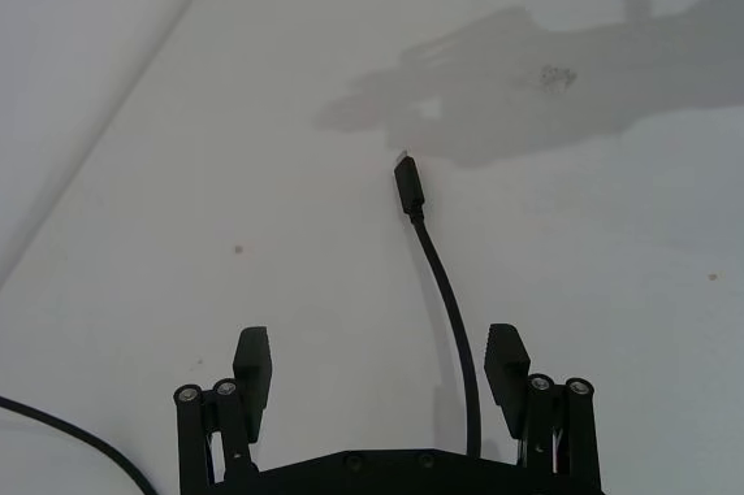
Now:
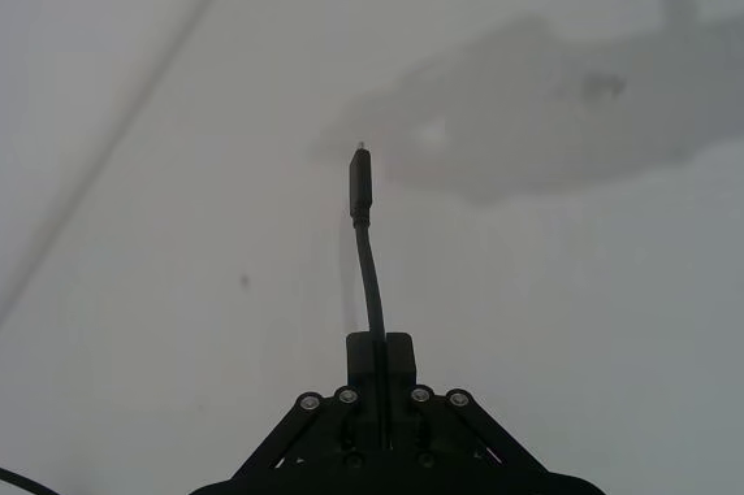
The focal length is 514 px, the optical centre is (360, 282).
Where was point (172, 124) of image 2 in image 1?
[162, 106]
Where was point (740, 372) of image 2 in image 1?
[665, 315]
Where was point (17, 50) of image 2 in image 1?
[11, 30]
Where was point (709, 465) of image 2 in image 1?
[638, 390]
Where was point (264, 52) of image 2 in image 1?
[251, 40]
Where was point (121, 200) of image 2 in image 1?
[114, 177]
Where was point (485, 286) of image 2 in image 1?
[456, 249]
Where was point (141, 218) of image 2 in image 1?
[135, 193]
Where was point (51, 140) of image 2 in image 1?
[42, 119]
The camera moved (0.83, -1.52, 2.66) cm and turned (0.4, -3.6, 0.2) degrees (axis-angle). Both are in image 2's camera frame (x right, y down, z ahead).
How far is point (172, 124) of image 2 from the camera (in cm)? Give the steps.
Match in image 1: (162, 106)
Lens distortion: small
Corrected for the turn = (162, 106) rotated by (-0.4, 3.6, -0.2) degrees = (198, 114)
Shift in x = 198 − 172 = 26 px
Pixels from centre = 198 − 360 = -162 px
Depth = (focal length × move right − pixels from centre × move ahead) ÷ shift = (514 × 0.83 − (-162) × 2.66) ÷ 26 = (426.62 − (-430.92)) ÷ 26 = 857.54 ÷ 26 = 33.0 cm
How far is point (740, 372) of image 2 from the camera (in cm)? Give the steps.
Match in image 1: (665, 315)
Lens distortion: small
Corrected for the turn = (665, 315) rotated by (-0.4, 3.6, -0.2) degrees = (711, 319)
Shift in y = 319 − 372 = -53 px
Pixels from centre = 319 − 282 = 37 px
Depth = (focal length × move down − pixels from centre × move ahead) ÷ shift = (514 × (-1.52) − 37 × 2.66) ÷ (-53) = (-781.28 − 98.42) ÷ (-53) = -879.7 ÷ (-53) = 16.6 cm
